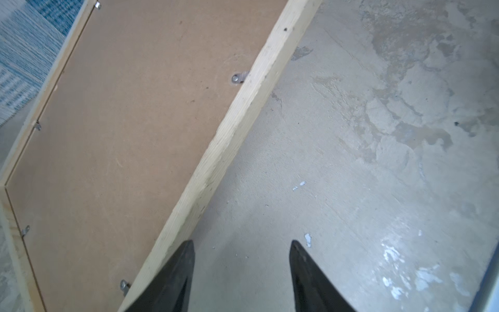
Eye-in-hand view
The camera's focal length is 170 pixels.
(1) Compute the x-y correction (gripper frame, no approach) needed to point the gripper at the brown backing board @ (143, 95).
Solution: left by 9.3 cm / up by 5.6 cm
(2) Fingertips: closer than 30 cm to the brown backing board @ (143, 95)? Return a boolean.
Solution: true
